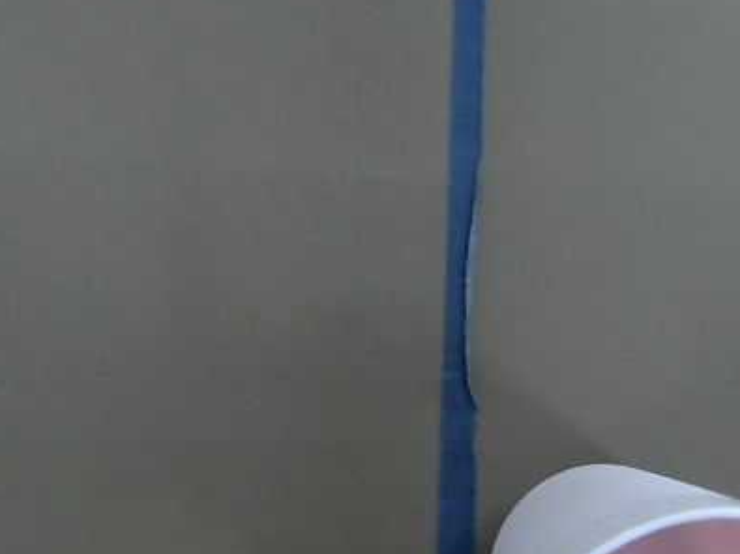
Q: What's the distance to pixel (366, 431) from the camera position (centimeters)? Roughly is fine.
A: about 24 cm
Q: What distance separates pixel (388, 116) from the camera (centimeters)? Roughly is fine.
A: about 25 cm
Q: what depth is pixel (266, 453) at
Report lengths in centimeters. Roughly is fine.
A: about 23 cm
